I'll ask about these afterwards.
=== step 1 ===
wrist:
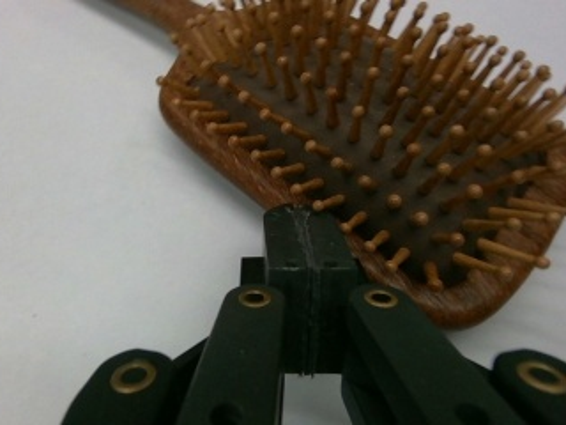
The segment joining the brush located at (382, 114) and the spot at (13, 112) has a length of 5.4 in.
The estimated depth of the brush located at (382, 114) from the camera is 4.0 in.
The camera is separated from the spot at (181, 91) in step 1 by 4.7 in.
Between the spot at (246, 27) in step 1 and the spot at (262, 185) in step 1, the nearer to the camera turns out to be the spot at (262, 185) in step 1.
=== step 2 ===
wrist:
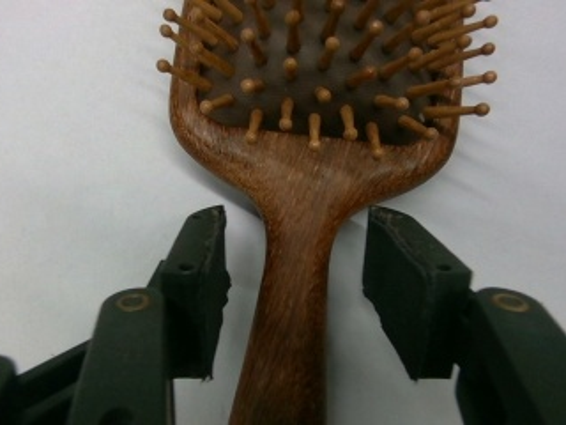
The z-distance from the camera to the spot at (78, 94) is 4.8 in.
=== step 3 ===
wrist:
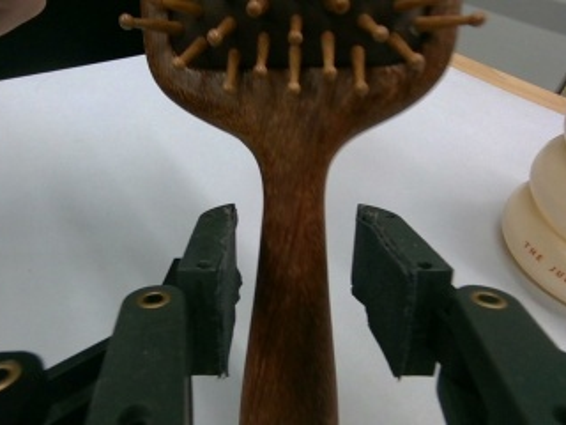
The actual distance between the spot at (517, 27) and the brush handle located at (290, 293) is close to 60.6 in.
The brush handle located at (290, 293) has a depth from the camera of 3.3 in.
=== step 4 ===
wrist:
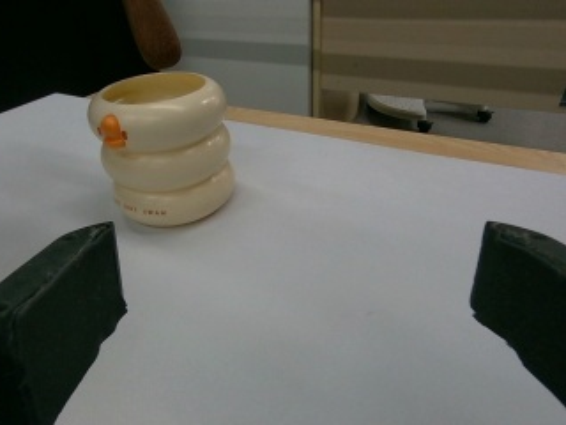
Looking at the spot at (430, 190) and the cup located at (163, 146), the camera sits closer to the cup located at (163, 146).
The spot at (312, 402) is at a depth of 7.3 in.
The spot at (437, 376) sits 7.7 in from the camera.
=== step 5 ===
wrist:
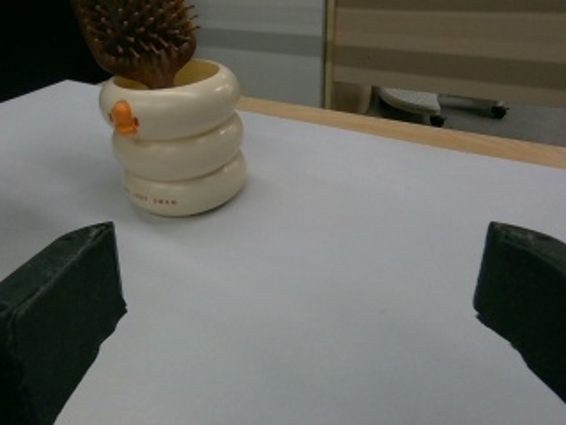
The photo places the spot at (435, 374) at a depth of 7.5 in.
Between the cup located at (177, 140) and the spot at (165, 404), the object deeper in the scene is the cup located at (177, 140).
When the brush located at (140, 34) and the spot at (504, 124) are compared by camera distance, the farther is the spot at (504, 124).
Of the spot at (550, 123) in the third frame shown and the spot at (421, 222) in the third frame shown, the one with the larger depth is the spot at (550, 123) in the third frame shown.
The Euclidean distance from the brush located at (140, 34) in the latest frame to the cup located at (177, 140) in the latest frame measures 3.2 in.
